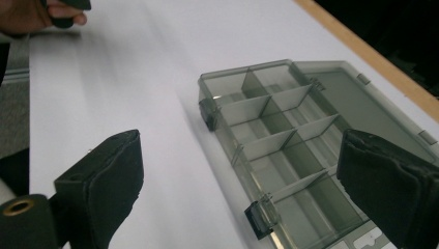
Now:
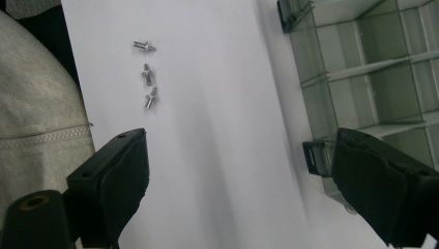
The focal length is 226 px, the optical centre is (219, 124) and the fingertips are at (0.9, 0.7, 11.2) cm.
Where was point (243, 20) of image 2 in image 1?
[178, 127]
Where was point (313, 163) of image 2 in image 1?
[258, 228]
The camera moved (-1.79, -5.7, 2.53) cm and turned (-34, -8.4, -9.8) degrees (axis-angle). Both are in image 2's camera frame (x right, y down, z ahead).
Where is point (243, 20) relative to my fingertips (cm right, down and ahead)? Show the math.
Match in image 1: (178, 127)
Lens distortion: small
With the camera's turn undone = (178, 127) rotated by (34, 8.4, 9.8) degrees = (221, -28)
Shift in y = -28 − 20 = -48 px
Pixels from centre = -28 − 124 = -152 px
Depth = (focal length × move down − pixels from centre × move ahead) ÷ shift = (226 × (-5.7) − (-152) × 2.53) ÷ (-48) = (-1288.2 − (-384.56)) ÷ (-48) = -903.64 ÷ (-48) = 18.8 cm
Right of the camera = (x − centre x) × depth ÷ focal length = (243 − 219) × 18.8 ÷ 226 = 2.0 cm
Down from the camera = (y − centre y) × depth ÷ focal length = (20 − 124) × 18.8 ÷ 226 = -8.7 cm
From the fingertips = (right, down, depth) − fingertips = (2.0, -8.7, 18.8) − (0.9, 0.7, 11.2) = (1.1, -9.4, 7.6) cm
Between the fingers? no
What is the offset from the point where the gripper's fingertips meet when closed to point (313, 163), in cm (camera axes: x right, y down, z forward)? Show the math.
Match in image 1: (258, 228)
Lens distortion: small
With the camera's turn undone = (258, 228) rotated by (34, 8.4, 9.8) degrees = (283, 96)
Shift in y = 96 − 163 = -67 px
Pixels from centre = 96 − 124 = -28 px
Depth = (focal length × move down − pixels from centre × move ahead) ÷ shift = (226 × (-5.7) − (-28) × 2.53) ÷ (-67) = (-1288.2 − (-70.84)) ÷ (-67) = -1217.36 ÷ (-67) = 18.2 cm
Right of the camera = (x − centre x) × depth ÷ focal length = (313 − 219) × 18.2 ÷ 226 = 7.6 cm
Down from the camera = (y − centre y) × depth ÷ focal length = (163 − 124) × 18.2 ÷ 226 = 3.1 cm
From the fingertips = (right, down, depth) − fingertips = (7.6, 3.1, 18.2) − (0.9, 0.7, 11.2) = (6.7, 2.4, 7.0) cm
Between the fingers? no
